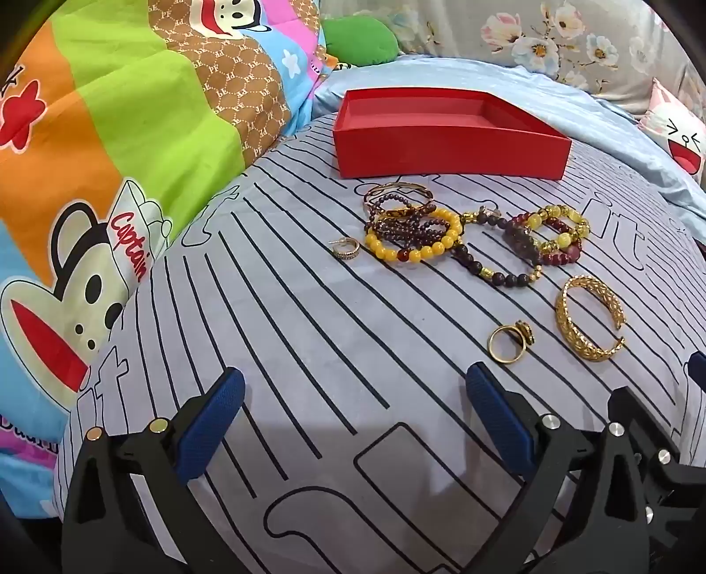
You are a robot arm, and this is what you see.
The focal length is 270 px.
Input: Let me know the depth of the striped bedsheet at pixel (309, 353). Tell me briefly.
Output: Somewhere near 13.4 centimeters.
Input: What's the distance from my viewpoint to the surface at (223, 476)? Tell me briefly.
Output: Somewhere near 9.4 centimeters.
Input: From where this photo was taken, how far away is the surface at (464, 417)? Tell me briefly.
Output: Close to 10.3 centimeters.
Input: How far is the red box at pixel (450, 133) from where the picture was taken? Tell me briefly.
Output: Somewhere near 19.5 centimeters.
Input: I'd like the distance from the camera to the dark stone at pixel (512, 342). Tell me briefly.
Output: Around 12.2 centimeters.
